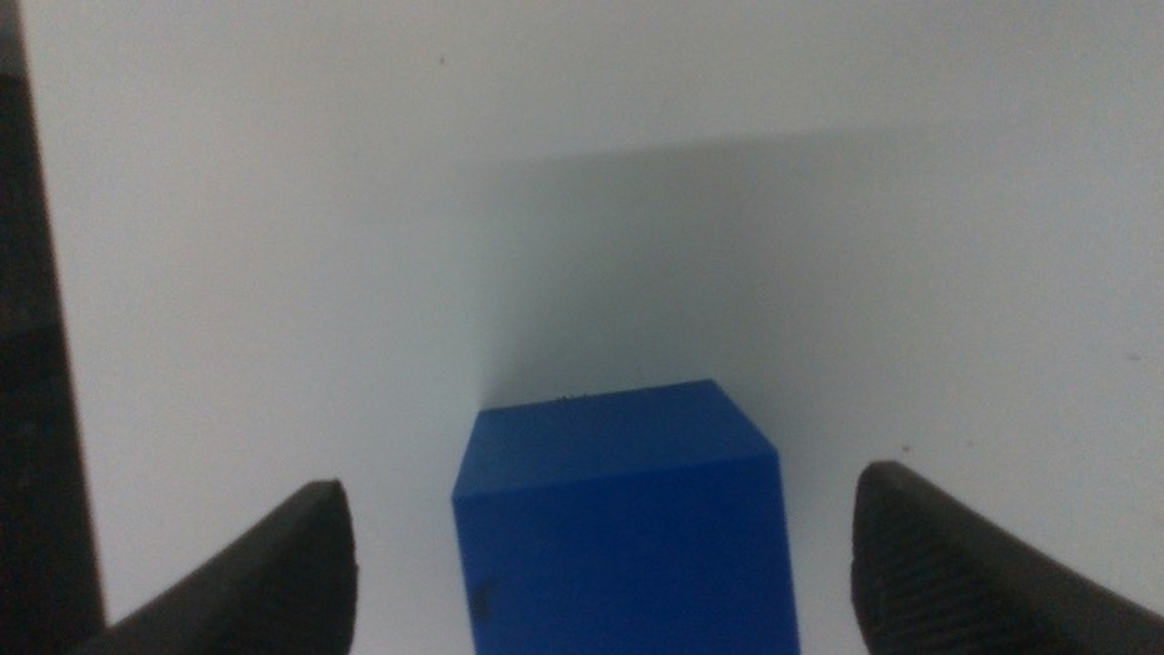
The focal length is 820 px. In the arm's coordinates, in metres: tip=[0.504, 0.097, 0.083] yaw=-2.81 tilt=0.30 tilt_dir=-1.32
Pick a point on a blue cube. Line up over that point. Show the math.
Blue cube: at (621, 501)
Where the gripper would land: (611, 498)
Gap right in the picture ≈ 0.001 m
Gap up in the picture ≈ 0.000 m
Picture right, in the arm's axes = (cos(yaw), sin(yaw)) = (cos(-2.81), sin(-2.81)) = (-0.946, -0.326)
Picture up, in the arm's axes = (-sin(yaw), cos(yaw)) = (0.326, -0.946)
Move = gap right × picture right + gap up × picture up = 0.001 × (-0.946, -0.326) + 0.000 × (0.326, -0.946) = (-0.001, 0.000) m
Goal = tip + move = (0.504, 0.097) + (-0.001, 0.000) = (0.503, 0.097) m
Length of the move = √((-0.001)² + 0.000²) = 0.001 m
Lined up to begin with (within 0.02 m)? 0.001 < 0.02, so yes
